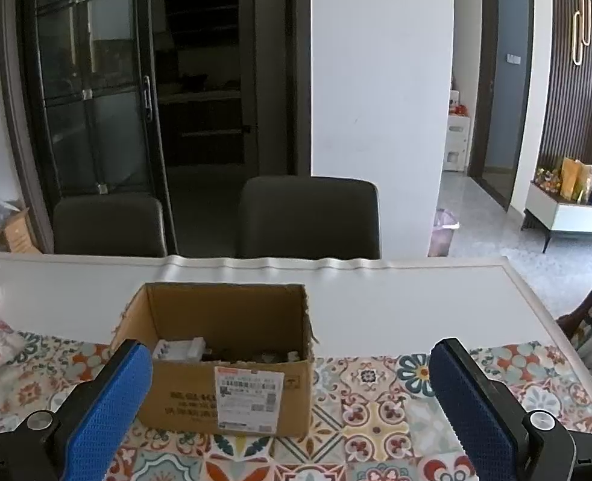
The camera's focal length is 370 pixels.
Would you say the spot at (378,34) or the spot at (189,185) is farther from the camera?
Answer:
spot at (189,185)
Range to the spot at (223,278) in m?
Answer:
0.77
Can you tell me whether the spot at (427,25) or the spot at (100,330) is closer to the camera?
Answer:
spot at (100,330)
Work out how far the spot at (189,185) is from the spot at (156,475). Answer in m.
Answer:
3.05
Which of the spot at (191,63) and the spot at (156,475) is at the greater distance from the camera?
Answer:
spot at (191,63)
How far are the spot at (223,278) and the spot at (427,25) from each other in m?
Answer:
1.29
